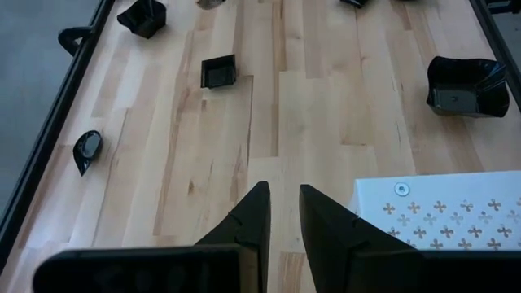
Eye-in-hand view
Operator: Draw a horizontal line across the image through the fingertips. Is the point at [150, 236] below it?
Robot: yes
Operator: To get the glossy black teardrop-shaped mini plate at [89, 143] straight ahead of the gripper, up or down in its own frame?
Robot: down
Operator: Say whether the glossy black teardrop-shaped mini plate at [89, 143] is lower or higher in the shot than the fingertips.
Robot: higher
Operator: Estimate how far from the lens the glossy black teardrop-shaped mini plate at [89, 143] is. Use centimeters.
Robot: 44.1
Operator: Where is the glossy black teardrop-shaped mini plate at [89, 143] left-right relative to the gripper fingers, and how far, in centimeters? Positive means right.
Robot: -30.3
